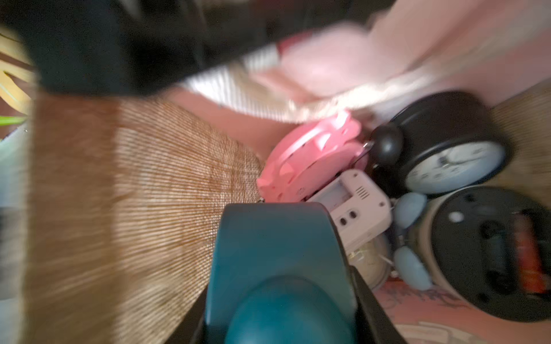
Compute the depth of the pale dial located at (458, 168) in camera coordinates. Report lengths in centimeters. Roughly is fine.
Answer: 15 centimeters.
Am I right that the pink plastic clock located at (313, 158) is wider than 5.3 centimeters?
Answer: Yes.
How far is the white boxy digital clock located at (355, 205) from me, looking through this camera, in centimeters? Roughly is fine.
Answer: 17 centimeters.
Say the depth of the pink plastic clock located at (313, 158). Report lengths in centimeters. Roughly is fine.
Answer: 15 centimeters.
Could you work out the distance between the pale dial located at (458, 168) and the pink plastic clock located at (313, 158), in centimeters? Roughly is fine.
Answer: 12 centimeters.
